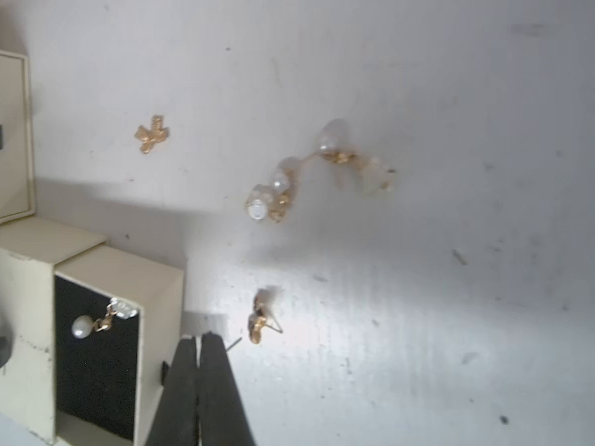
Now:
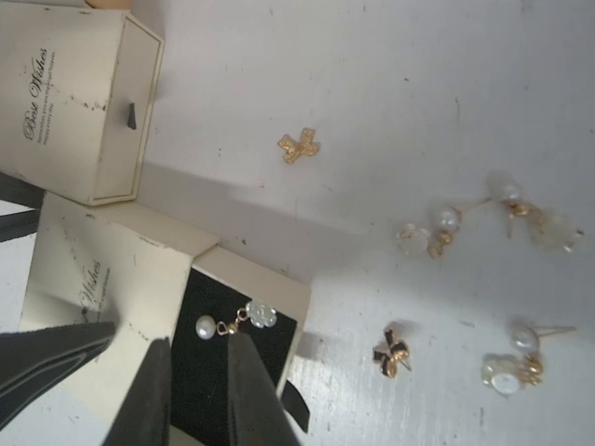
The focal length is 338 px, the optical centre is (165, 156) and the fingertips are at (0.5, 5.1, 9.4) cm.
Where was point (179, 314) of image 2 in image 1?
[54, 319]
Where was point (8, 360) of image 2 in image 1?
out of view
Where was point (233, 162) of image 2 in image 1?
[104, 161]
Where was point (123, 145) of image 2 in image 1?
[0, 167]
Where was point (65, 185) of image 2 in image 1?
out of view
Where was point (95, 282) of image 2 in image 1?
out of view
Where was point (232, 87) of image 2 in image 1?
[91, 88]
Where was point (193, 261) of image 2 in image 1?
[54, 268]
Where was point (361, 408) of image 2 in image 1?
[248, 376]
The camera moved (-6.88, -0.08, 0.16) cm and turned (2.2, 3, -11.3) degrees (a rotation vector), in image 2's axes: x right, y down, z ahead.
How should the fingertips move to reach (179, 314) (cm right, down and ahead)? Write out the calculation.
Same point in image 1: (54, 319)
Lens distortion: small
With the camera's turn undone = (54, 319) rotated by (-2.2, -3, 11.3) degrees = (-1, 311)
Parallax in x = -1 - 179 = -180 px
Pixels from centre = -1 - 165 = -166 px
Depth = (focal length * move right - pixels from centre * move ahead) / parallax = (338 * (-6.88) - (-166) * 0.16) / (-180) = (-2325.44 - (-26.56)) / (-180) = -2298.88 / (-180) = 12.8 cm
Right of the camera ~ 0.5 cm
Down from the camera ~ 5.6 cm
From the fingertips = (right, down, depth) - fingertips = (0.5, 5.6, 12.8) - (0.5, 5.1, 9.4) = (0.0, 0.5, 3.4) cm
Would the fingertips close on that exact spot? no
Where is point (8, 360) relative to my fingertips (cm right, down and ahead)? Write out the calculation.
Same point in image 1: out of view, so can't triangulate
Estimated depth ~ 11.0 cm
Right of the camera ~ -5.2 cm
Down from the camera ~ 6.2 cm
From the fingertips = (right, down, depth) - fingertips = (-5.2, 6.2, 11.0) - (0.5, 5.1, 9.4) = (-5.7, 1.1, 1.6) cm
Would the fingertips close on that exact spot? no
